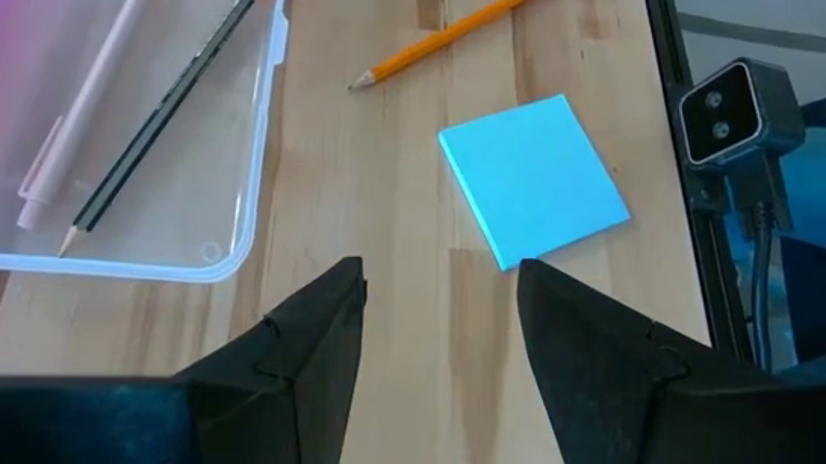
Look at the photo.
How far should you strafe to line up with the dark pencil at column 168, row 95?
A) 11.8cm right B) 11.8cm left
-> B) 11.8cm left
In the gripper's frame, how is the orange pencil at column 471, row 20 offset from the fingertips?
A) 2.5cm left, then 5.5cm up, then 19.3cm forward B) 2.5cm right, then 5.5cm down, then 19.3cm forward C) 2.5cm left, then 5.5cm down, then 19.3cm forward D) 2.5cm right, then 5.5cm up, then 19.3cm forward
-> D) 2.5cm right, then 5.5cm up, then 19.3cm forward
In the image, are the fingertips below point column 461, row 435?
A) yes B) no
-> B) no
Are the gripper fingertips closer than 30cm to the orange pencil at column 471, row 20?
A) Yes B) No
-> A) Yes
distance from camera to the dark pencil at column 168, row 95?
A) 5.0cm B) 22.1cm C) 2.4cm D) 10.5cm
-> B) 22.1cm
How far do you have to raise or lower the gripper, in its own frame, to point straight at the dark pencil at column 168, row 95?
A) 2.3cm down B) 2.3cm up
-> B) 2.3cm up
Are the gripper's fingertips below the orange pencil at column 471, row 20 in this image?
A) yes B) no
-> A) yes
